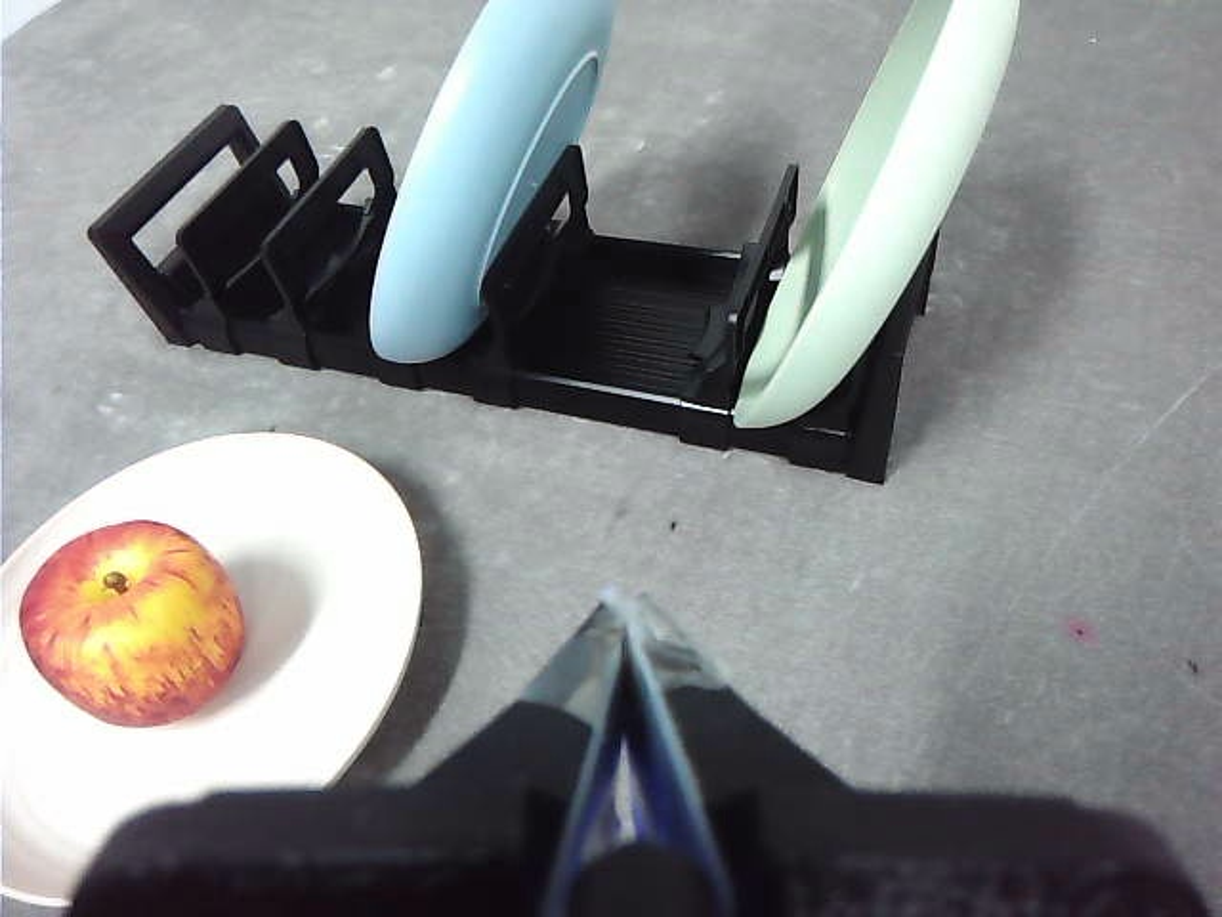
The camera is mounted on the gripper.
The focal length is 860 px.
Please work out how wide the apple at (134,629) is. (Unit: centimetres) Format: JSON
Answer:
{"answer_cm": 7.8}
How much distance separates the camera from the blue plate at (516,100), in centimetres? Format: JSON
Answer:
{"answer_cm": 29.9}
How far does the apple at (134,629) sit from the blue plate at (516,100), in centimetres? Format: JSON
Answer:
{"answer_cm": 22.6}
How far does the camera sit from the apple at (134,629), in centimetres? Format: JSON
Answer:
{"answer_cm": 30.0}
